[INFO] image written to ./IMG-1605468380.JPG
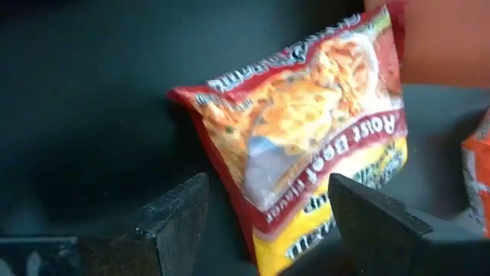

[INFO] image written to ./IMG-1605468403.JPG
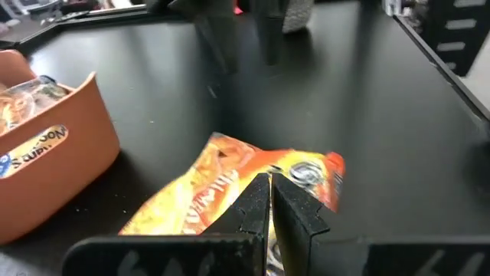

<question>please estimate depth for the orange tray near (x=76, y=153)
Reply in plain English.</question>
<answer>Maybe 19.1 centimeters.</answer>
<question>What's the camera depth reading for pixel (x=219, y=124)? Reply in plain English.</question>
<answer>25.3 centimeters.</answer>
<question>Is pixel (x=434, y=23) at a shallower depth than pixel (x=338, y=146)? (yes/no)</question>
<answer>No.</answer>
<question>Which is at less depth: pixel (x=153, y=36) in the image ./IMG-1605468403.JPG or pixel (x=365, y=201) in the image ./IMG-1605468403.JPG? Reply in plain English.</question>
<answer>Looks like pixel (x=365, y=201) in the image ./IMG-1605468403.JPG.</answer>
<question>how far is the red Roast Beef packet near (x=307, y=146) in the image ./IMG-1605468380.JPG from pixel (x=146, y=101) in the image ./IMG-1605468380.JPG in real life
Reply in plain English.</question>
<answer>Best guess: 7.7 centimeters.</answer>
